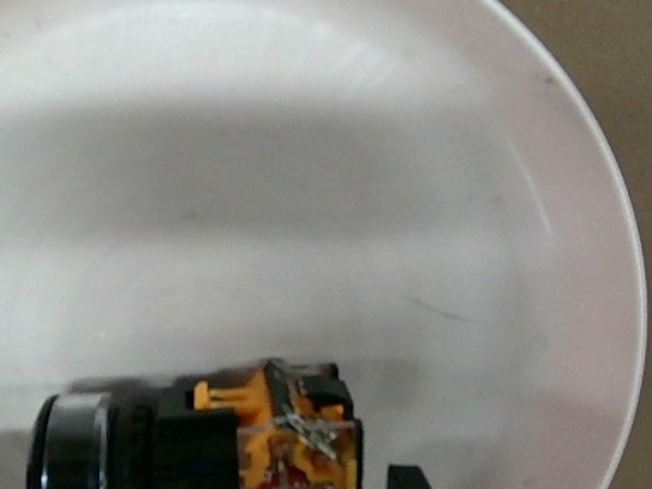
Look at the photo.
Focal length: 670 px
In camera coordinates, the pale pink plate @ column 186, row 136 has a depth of 13.8cm.
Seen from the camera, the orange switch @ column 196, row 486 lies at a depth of 12.9cm.
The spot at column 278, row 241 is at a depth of 14.7cm.
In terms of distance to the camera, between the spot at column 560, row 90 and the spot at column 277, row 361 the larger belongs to the spot at column 277, row 361.
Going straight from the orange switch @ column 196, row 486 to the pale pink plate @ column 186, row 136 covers 7.1cm.
